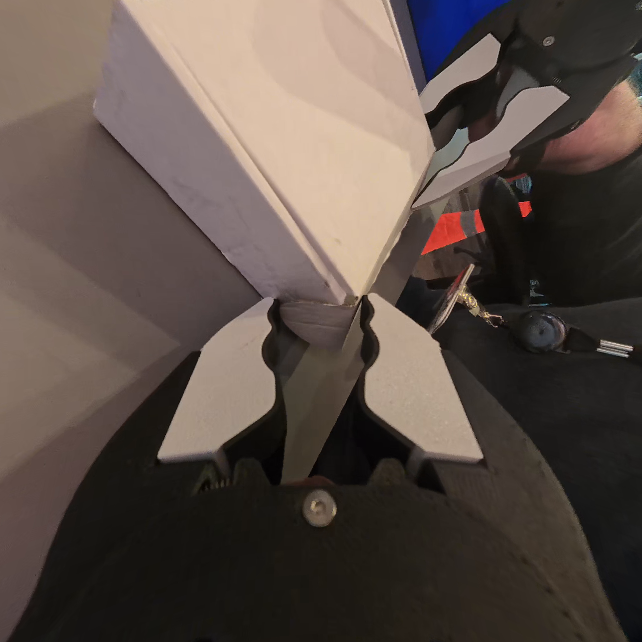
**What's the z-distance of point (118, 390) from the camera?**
I'd say 10.5 cm.

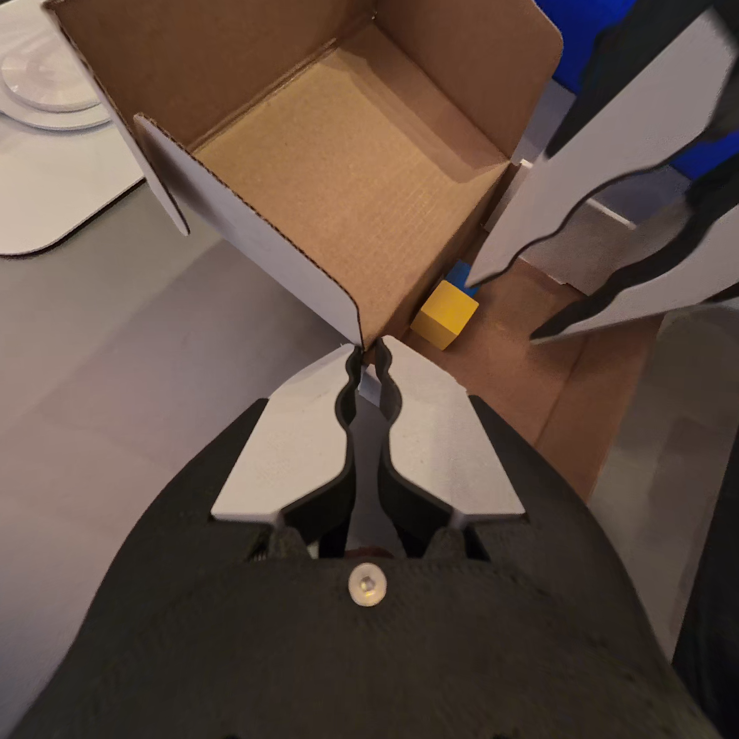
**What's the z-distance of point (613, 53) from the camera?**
I'd say 8.5 cm.

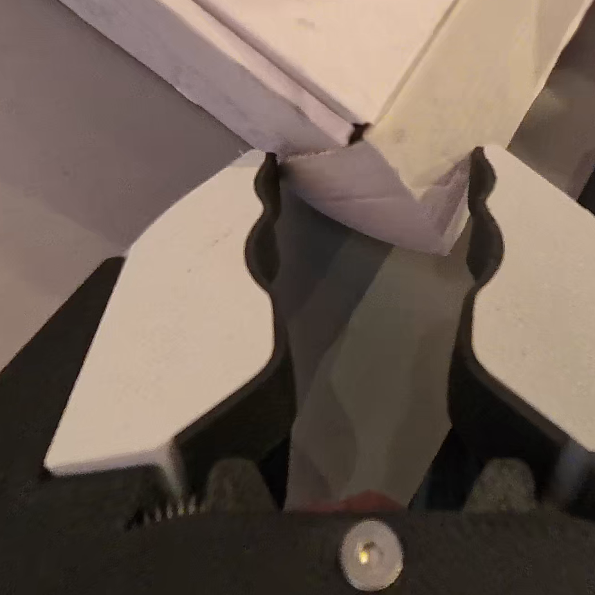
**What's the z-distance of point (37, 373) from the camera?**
I'd say 8.0 cm.

